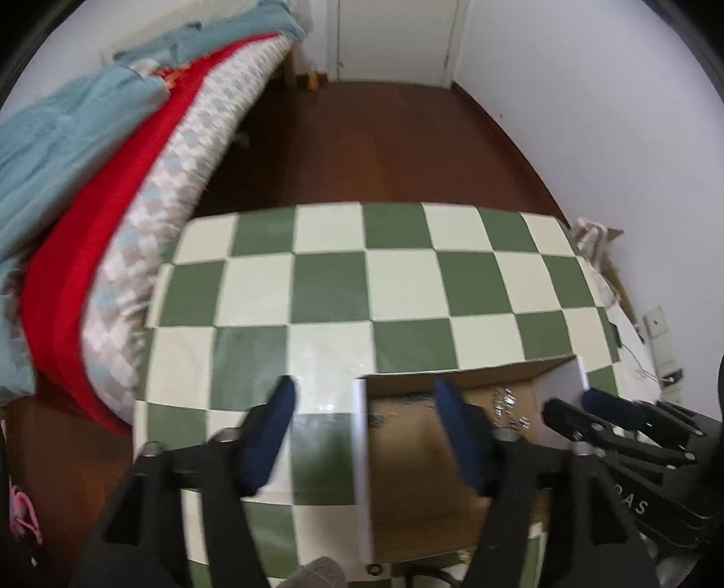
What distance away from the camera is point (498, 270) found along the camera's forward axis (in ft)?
0.943

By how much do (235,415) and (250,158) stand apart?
1.205m

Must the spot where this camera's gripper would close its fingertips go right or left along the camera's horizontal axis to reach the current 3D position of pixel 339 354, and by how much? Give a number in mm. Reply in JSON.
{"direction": "left", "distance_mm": 22}

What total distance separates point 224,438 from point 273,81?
2.258 meters

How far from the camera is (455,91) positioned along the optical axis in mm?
1561

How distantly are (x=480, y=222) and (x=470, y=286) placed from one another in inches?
3.98

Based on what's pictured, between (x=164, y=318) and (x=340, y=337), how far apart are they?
191 mm

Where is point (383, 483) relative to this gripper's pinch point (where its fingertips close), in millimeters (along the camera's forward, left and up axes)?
(59, -15, -106)

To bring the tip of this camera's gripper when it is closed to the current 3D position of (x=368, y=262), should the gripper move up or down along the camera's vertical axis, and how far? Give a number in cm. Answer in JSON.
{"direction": "up", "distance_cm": 8.0}

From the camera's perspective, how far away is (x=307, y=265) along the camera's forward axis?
0.900ft

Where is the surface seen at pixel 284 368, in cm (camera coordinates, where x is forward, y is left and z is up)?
(22.8, 6.9, -5.3)

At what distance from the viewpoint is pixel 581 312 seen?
0.271 metres

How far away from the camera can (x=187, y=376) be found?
216 mm

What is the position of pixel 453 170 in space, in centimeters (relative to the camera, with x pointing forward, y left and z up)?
(106.6, -38.8, 59.9)

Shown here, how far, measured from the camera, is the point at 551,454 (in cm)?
6.4

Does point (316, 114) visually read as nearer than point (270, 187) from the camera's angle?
No

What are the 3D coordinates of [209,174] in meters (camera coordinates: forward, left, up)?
(0.419, 0.292, 0.249)

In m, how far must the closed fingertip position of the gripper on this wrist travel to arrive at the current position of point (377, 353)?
0.109

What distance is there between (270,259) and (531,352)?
0.288 m

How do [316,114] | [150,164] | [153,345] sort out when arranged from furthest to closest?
[316,114], [150,164], [153,345]

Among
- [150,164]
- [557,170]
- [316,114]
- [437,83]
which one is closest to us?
[150,164]

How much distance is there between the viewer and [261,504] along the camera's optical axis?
0.175 meters

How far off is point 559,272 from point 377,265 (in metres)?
0.239

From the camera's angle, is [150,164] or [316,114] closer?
[150,164]

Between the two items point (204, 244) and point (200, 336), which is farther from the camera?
point (204, 244)

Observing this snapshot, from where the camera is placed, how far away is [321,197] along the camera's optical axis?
933mm

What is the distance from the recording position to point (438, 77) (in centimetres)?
150.8
